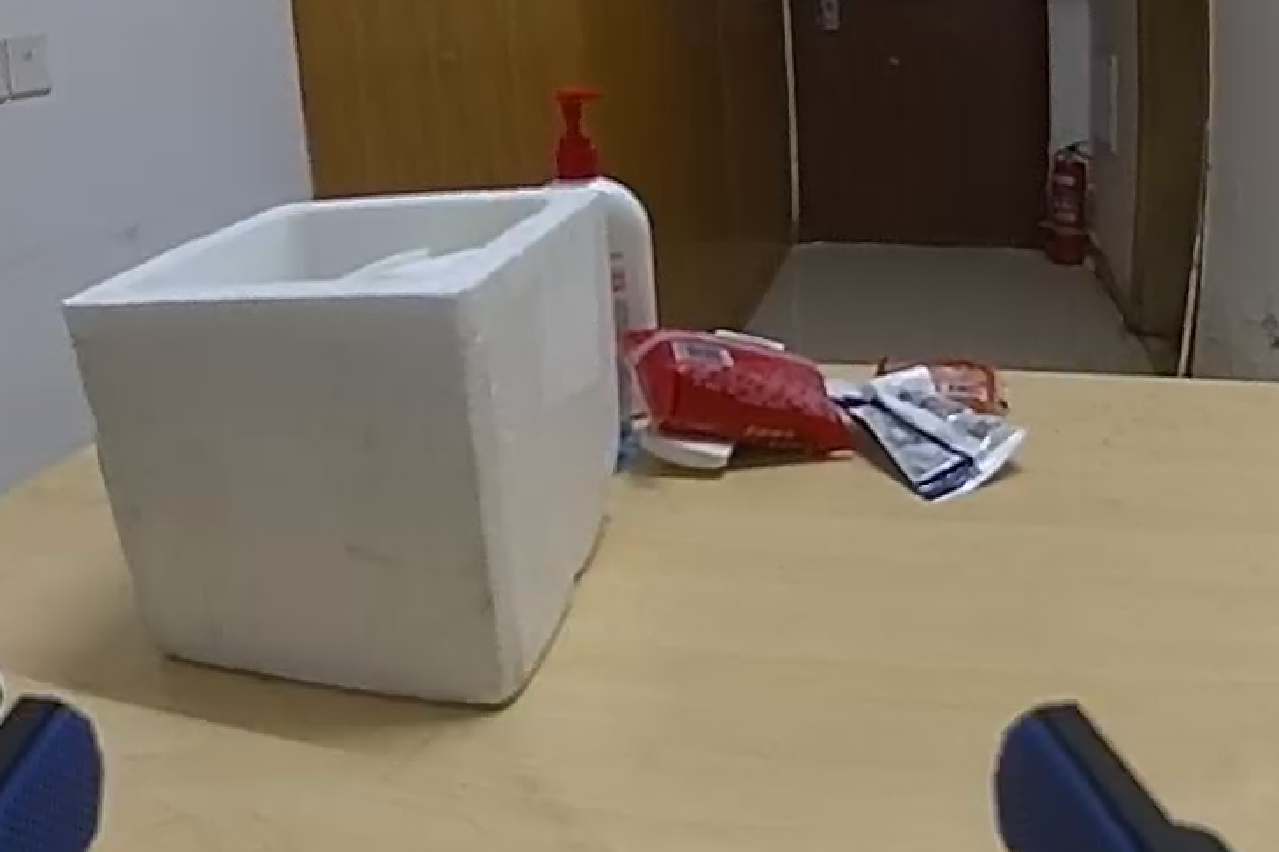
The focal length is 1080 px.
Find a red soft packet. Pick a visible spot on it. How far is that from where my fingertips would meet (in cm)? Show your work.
Where the fingertips would meet: pixel (554, 696), depth ≈ 12.9 cm
Red soft packet: pixel (735, 394), depth ≈ 55.7 cm
Forward = object depth − fingertip depth = 55.7 − 12.9 = 42.8 cm
Right of the fingertips ≈ 9.8 cm
Down from the fingertips ≈ -3.9 cm
Distance = √(forward² + right² + down²) = √(42.8² + 9.8² + (-3.9)²) = 44.1 cm
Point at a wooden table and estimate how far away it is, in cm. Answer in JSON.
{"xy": [810, 694], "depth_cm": 37.7}
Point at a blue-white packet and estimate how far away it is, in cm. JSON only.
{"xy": [944, 436], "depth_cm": 54.5}
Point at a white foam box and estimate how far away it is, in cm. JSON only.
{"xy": [368, 445], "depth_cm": 35.9}
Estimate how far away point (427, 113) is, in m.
1.926
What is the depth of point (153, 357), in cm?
37.4
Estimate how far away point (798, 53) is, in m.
3.999
